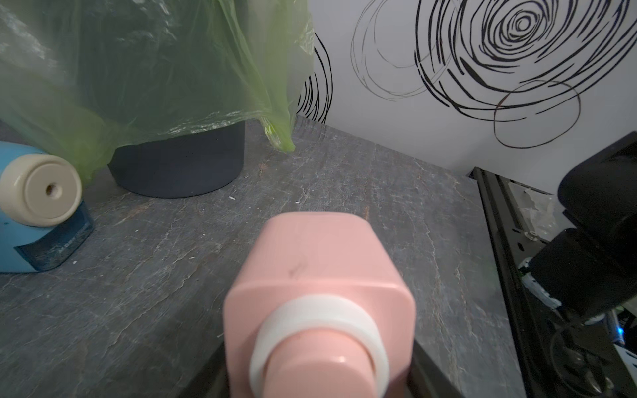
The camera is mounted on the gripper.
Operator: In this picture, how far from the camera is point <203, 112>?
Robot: 0.176 m from the camera.
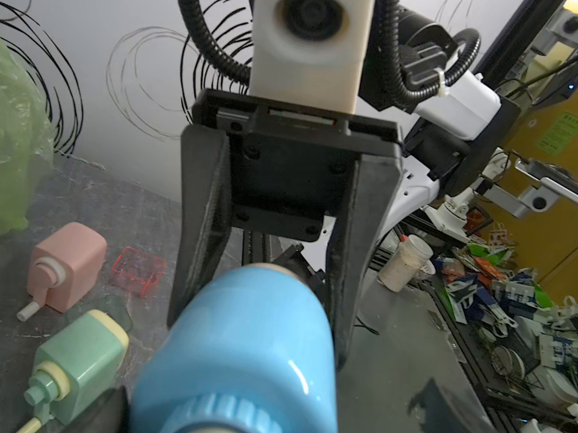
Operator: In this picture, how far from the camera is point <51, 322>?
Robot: 0.387 m from the camera.
